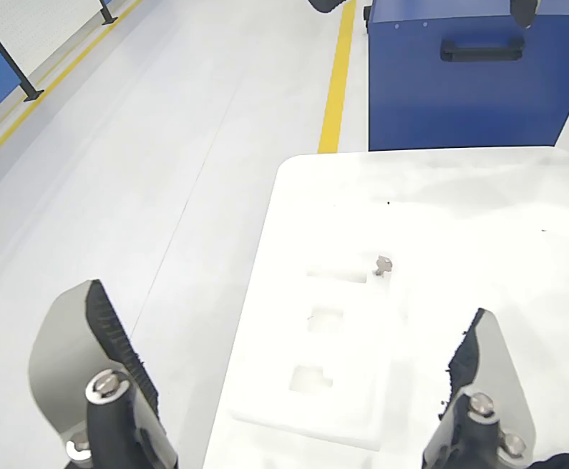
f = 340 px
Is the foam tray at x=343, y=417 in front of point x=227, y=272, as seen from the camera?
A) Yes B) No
A) Yes

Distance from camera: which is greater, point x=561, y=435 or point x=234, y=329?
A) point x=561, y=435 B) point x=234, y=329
B) point x=234, y=329

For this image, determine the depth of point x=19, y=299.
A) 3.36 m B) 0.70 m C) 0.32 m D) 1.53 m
D) 1.53 m

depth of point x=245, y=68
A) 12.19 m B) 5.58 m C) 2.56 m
C) 2.56 m

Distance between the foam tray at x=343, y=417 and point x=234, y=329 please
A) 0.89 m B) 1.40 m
A) 0.89 m

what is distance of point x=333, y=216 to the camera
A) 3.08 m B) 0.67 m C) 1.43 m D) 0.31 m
B) 0.67 m

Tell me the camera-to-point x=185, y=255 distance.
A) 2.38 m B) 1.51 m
B) 1.51 m

